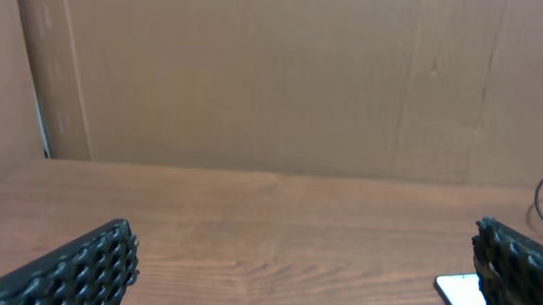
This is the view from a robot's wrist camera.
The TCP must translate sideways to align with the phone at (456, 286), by 18.9 centimetres to the right.
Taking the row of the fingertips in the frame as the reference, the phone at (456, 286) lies below it.
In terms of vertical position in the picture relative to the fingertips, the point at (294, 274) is further down.
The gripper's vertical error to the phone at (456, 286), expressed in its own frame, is 27.6 centimetres down.
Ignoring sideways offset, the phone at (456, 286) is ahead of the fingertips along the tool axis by 19.5 centimetres.
